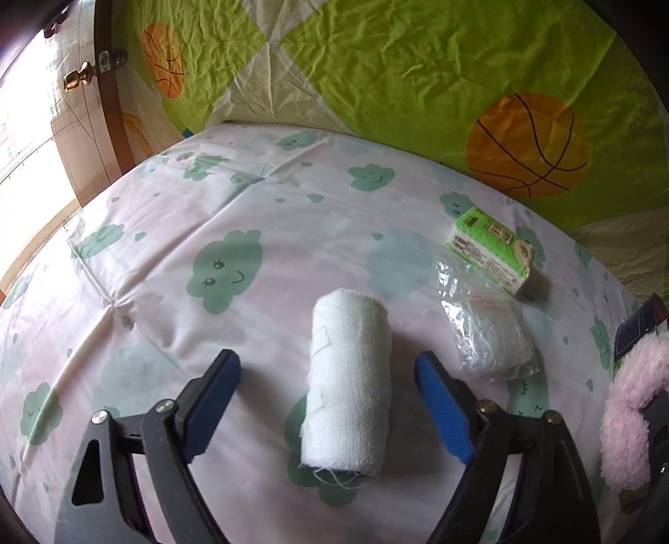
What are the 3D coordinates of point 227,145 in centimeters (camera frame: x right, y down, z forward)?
(-13.0, -18.3, 28.0)

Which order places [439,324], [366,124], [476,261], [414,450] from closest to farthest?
[414,450], [439,324], [476,261], [366,124]

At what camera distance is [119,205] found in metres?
0.198

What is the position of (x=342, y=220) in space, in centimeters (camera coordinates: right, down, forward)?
(1.2, -5.0, 19.1)

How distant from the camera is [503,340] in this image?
0.370 ft

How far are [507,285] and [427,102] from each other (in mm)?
198

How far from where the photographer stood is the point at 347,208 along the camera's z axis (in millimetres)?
201

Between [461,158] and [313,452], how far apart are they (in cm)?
30.7

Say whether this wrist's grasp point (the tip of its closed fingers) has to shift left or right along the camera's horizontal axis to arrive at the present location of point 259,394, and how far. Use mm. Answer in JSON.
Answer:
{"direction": "left", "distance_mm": 31}

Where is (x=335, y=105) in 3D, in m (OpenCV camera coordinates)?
(0.010, -0.215, 0.250)

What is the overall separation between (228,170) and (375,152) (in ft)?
0.569

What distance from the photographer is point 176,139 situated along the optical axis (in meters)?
0.425

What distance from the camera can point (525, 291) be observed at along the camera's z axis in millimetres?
163

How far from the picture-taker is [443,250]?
0.593 feet

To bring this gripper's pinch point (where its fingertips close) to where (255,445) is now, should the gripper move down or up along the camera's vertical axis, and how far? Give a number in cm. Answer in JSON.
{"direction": "down", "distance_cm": 3.6}

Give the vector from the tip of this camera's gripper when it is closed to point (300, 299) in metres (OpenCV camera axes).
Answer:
(-0.015, -0.027, 0.014)

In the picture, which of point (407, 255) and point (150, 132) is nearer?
point (407, 255)

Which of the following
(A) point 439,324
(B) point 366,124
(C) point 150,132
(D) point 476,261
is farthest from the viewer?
(C) point 150,132

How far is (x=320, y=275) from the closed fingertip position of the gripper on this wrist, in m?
0.048

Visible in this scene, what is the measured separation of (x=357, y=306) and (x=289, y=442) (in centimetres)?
6.9

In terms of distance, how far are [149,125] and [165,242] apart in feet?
1.708

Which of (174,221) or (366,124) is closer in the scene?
(174,221)

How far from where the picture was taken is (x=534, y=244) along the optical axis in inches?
8.25

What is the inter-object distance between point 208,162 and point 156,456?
0.289 meters

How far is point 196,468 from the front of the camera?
8.2 centimetres

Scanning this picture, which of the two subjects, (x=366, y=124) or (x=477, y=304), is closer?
(x=477, y=304)

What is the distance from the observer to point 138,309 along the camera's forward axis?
5.02 inches
